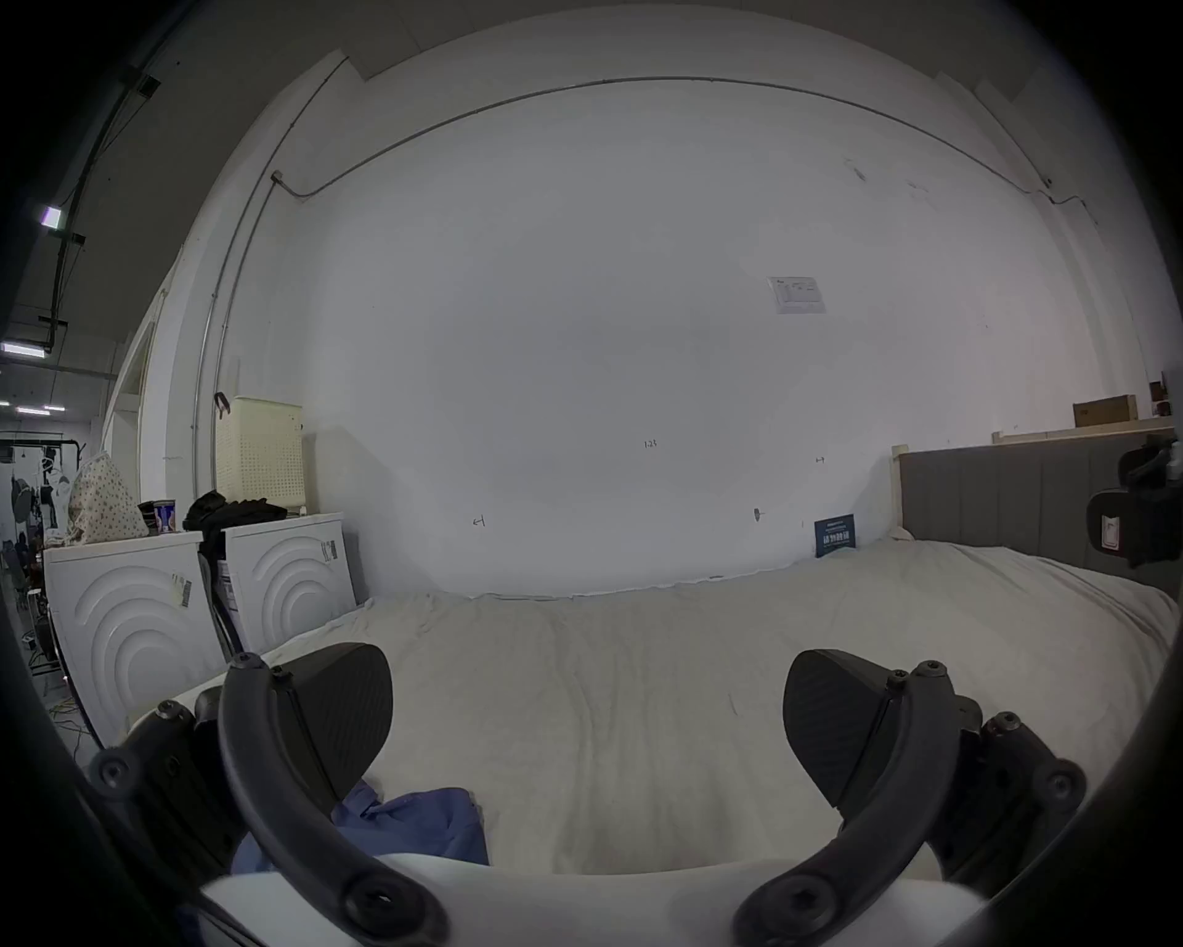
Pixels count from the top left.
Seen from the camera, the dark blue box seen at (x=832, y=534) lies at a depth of 1.07 metres.
